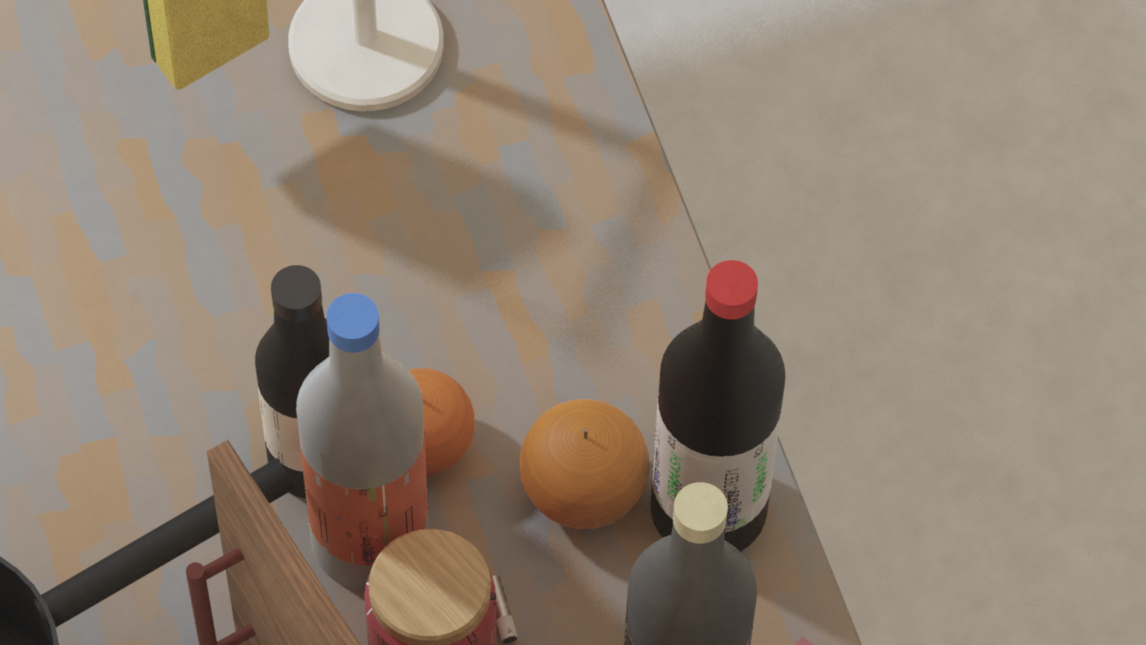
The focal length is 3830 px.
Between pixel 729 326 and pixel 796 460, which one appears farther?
pixel 796 460

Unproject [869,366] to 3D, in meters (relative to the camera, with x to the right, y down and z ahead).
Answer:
(0.266, 0.039, 3.432)

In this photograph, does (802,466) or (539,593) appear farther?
(802,466)

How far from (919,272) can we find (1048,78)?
245 mm

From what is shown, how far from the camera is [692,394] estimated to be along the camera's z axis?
7.508 ft

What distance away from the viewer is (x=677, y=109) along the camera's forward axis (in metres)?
3.556

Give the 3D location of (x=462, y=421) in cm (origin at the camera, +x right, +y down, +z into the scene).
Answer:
(-7.0, 6.3, 244.8)

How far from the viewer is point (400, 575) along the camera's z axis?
2345 millimetres

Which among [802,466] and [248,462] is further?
[802,466]

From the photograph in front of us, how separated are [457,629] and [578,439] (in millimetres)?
160

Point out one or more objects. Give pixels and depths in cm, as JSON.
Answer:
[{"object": "bottle", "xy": [719, 408], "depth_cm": 228.7}]

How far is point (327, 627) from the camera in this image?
2.127 metres

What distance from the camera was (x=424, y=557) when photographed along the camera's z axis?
92.53 inches

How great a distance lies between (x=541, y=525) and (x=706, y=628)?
0.897 ft

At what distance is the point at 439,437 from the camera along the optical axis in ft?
8.002

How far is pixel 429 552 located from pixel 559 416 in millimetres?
138

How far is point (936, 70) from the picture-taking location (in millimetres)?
3579

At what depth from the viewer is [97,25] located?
2.646m
